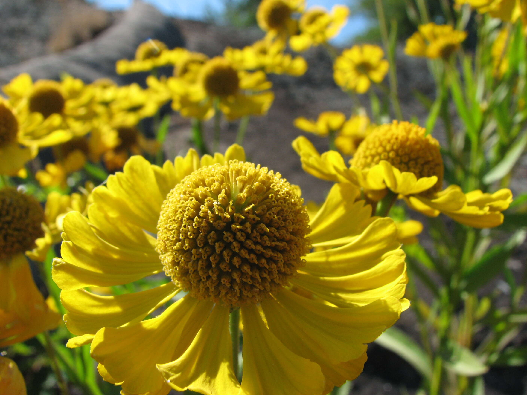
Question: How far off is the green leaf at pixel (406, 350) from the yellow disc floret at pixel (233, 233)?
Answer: ~8.6 centimeters.

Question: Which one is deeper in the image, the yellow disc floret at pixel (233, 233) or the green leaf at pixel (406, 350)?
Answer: The green leaf.

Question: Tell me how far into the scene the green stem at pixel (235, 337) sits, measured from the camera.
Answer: ~7.4 centimeters.

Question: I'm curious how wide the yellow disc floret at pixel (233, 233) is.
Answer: ~2.0 centimeters.

